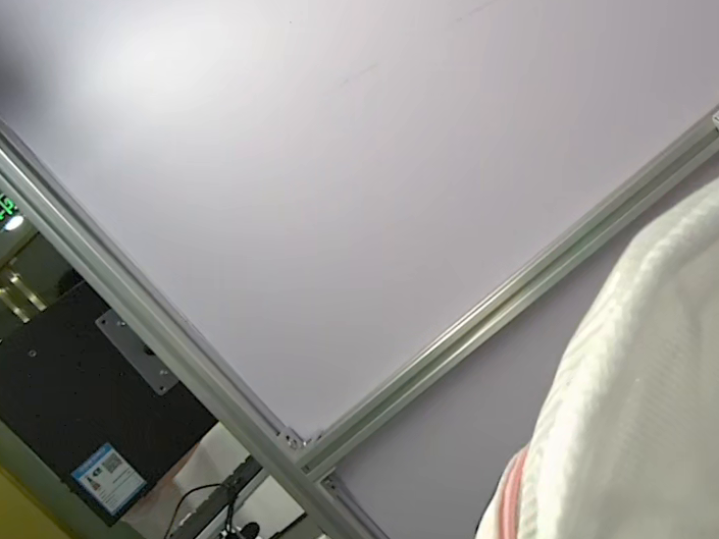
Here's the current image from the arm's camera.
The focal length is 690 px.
* **the spot at pixel x=621, y=91 z distance from camera:** 62.0 centimetres.
* **depth of the spot at pixel x=133, y=233:** 78.2 centimetres.
* **camera range to the spot at pixel x=130, y=383:** 91.6 centimetres.
* **foreground pick, the spot at pixel x=472, y=133 vs the spot at pixel x=213, y=329:** The spot at pixel x=472, y=133.
* **depth reading for the spot at pixel x=336, y=306:** 75.1 centimetres.
